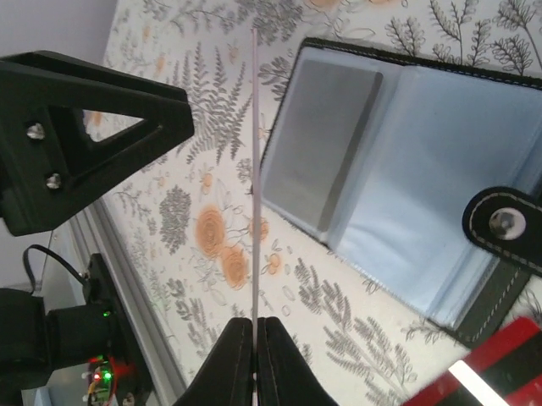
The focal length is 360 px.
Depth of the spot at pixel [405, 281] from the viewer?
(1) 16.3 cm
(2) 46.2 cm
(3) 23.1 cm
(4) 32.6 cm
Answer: 1
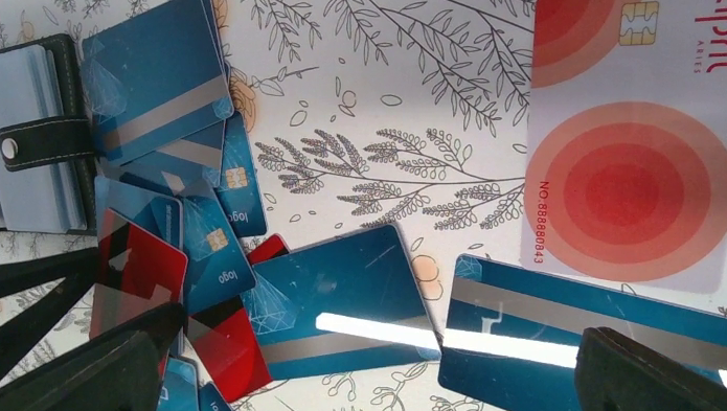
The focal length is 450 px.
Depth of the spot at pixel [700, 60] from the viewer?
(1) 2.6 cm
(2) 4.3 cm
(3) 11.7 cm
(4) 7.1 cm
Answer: 3
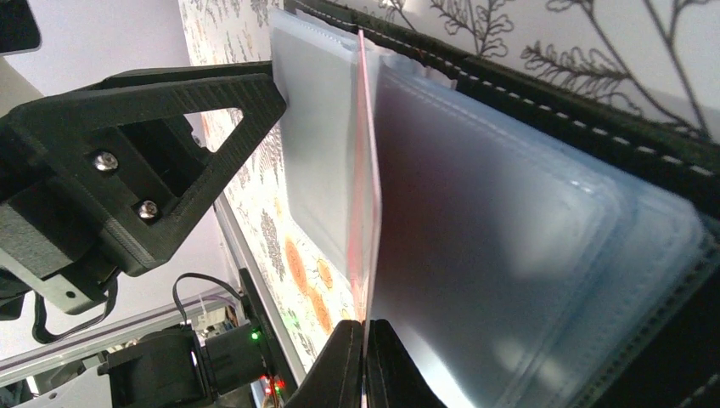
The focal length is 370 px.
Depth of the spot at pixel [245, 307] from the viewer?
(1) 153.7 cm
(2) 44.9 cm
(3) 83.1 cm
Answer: 2
